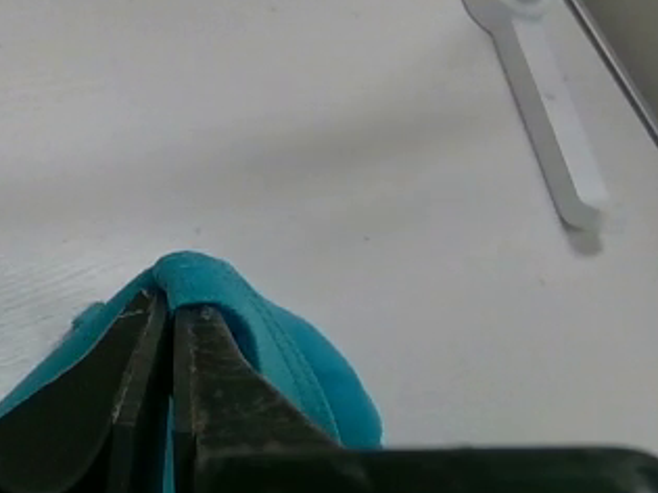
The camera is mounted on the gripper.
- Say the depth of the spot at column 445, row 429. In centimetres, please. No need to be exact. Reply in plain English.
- The camera is separated from the spot at column 445, row 429 by 44 centimeters.
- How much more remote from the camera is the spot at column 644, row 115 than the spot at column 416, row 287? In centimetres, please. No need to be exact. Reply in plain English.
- Taking the spot at column 416, row 287 as the reference, the spot at column 644, row 115 is farther away by 20 centimeters.
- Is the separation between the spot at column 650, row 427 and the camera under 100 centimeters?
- Yes
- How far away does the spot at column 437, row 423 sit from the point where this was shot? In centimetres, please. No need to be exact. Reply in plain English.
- Relative to the camera, the spot at column 437, row 423 sits at a depth of 44 centimeters.
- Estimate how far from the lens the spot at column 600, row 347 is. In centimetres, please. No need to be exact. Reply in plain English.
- In this image, the depth of the spot at column 600, row 347 is roughly 53 centimeters.
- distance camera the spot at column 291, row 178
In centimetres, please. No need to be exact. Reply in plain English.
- Seen from the camera, the spot at column 291, row 178 lies at a depth of 45 centimeters.
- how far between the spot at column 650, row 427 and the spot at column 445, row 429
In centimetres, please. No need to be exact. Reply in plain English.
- A string stretched from the spot at column 650, row 427 to the spot at column 445, row 429 would measure 15 centimeters.
